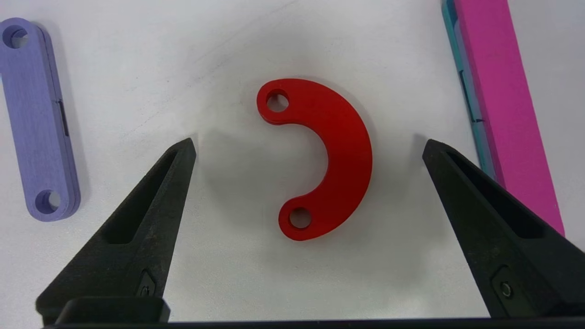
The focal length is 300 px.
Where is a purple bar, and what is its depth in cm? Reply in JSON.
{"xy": [39, 120], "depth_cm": 12.4}
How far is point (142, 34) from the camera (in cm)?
13.5
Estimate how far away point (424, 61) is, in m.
0.135
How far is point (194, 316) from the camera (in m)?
0.128
